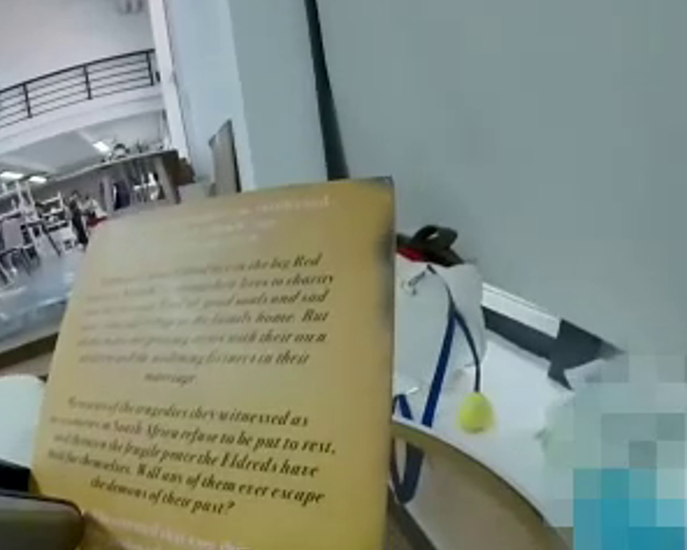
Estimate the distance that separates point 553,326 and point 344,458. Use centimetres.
Roughly 61 centimetres.
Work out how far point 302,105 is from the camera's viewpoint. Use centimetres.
Roughly 116 centimetres.
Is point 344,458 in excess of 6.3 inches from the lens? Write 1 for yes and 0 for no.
0
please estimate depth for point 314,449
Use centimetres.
Roughly 10 centimetres.
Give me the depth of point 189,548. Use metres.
Roughly 0.08 metres.
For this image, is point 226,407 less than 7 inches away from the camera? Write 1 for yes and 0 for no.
1
